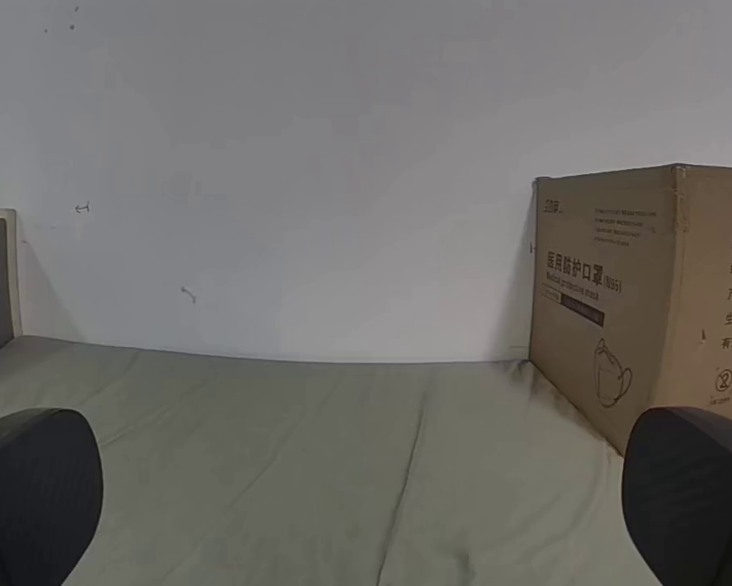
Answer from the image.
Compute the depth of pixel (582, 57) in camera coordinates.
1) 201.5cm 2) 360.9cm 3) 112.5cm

3

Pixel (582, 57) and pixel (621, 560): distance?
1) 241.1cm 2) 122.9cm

2

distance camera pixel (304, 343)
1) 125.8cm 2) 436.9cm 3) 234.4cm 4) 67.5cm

1

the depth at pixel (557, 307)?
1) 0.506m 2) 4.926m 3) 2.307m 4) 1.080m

4

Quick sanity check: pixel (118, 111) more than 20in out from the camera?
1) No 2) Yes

2

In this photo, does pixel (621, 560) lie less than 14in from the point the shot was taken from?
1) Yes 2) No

2

